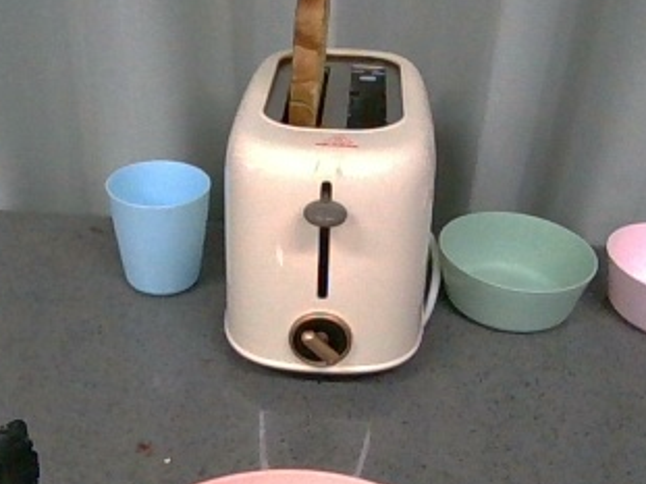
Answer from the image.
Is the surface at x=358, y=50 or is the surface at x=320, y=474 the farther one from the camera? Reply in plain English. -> The surface at x=358, y=50, it's more distant.
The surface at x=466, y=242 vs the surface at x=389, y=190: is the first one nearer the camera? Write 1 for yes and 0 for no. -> 0
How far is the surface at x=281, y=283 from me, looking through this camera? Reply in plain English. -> About 20.0 in from the camera.
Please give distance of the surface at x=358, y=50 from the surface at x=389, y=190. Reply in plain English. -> 8.6 in or so.
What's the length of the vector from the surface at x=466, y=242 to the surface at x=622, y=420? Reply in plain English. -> ~7.9 in
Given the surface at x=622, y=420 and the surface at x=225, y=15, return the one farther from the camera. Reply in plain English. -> The surface at x=225, y=15 is the more distant one.
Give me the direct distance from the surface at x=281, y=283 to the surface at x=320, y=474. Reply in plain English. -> Around 4.8 in.
